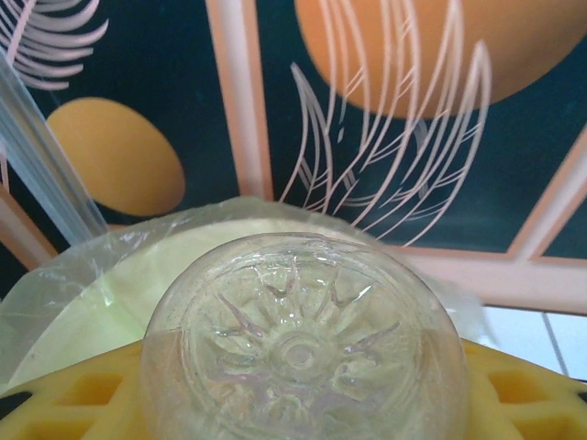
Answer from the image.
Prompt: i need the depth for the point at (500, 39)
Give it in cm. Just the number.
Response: 29.4

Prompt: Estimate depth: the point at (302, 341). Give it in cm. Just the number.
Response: 7.7

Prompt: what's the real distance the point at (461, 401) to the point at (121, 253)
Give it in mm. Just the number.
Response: 249

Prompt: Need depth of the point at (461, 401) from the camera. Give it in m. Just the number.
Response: 0.062

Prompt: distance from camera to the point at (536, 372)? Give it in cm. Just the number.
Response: 6.9

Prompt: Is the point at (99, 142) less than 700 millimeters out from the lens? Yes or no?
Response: Yes.

